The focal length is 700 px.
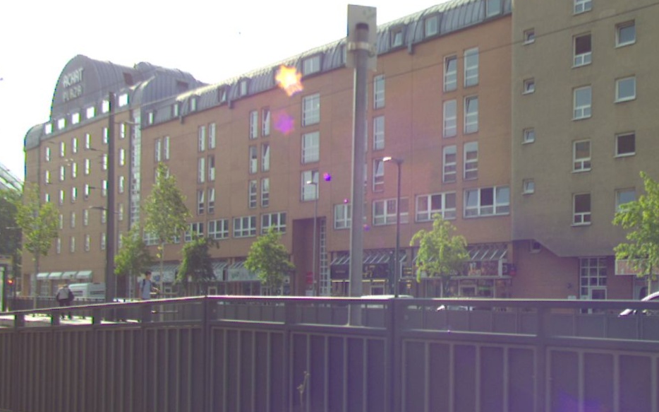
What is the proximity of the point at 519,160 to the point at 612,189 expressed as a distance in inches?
229

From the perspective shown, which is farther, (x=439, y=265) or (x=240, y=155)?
(x=240, y=155)

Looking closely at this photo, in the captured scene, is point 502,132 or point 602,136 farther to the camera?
point 502,132

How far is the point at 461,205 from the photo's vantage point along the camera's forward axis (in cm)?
4209

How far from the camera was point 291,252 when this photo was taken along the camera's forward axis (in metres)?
53.9

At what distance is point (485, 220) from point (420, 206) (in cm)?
585

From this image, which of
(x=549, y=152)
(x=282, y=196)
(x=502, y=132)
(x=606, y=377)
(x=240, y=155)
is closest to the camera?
(x=606, y=377)

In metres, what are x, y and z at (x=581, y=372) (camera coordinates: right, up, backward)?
(4.29, -2.73, -11.44)

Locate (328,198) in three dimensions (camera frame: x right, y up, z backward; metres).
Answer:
(0.03, 0.51, -51.10)

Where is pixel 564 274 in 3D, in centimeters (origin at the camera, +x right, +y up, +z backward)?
(1279, -357, -3709)

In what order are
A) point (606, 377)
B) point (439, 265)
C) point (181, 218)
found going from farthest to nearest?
point (439, 265) > point (181, 218) > point (606, 377)

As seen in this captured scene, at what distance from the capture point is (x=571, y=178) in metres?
35.9

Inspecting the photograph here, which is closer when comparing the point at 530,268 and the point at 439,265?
the point at 439,265

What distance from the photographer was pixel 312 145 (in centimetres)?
5347

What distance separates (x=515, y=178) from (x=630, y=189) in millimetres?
6777

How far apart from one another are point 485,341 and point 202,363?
6.52 meters

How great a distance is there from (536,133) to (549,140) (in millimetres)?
958

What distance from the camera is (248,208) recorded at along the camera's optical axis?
58698 millimetres

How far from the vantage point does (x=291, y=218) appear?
5415 centimetres

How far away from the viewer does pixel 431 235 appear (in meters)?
35.3

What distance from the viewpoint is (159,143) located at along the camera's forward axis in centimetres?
7033

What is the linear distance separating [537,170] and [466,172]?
18.5 feet

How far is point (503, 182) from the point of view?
39932mm
